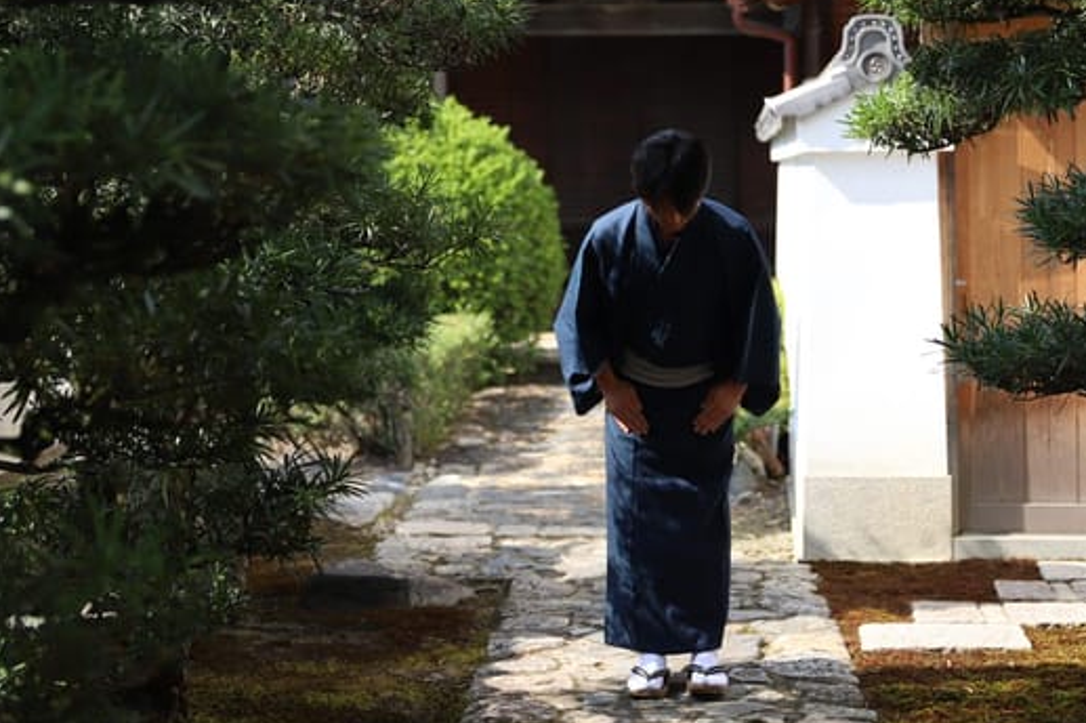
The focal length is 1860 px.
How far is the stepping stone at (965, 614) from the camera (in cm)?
737.9
